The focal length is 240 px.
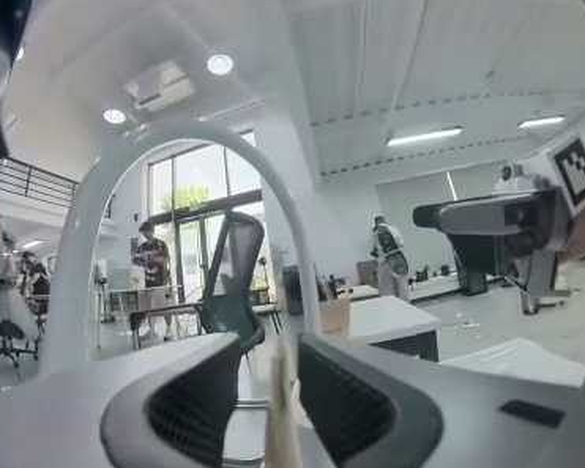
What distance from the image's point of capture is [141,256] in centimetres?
289.1

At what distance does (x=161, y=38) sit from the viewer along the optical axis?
3.368 meters

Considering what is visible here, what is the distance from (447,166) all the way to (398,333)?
5.192 m

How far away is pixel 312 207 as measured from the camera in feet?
15.894

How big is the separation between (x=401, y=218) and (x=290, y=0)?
4350 millimetres

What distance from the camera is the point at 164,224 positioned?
17.460 ft

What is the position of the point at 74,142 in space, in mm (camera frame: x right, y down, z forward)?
(-5286, -2212, 4193)

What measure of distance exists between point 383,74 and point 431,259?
12.184 ft

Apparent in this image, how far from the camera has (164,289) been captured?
282.0 cm

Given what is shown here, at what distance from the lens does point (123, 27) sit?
9.694ft

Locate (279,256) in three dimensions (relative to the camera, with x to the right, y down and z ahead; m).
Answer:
(-0.245, 0.438, 4.680)

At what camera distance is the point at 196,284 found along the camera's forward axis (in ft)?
16.491

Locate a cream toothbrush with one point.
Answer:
(281, 451)

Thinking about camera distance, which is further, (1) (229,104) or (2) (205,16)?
(1) (229,104)

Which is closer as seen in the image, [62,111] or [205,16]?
[205,16]

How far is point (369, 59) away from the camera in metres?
2.014

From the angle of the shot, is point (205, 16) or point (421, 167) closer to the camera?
point (205, 16)

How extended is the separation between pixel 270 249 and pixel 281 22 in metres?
3.883
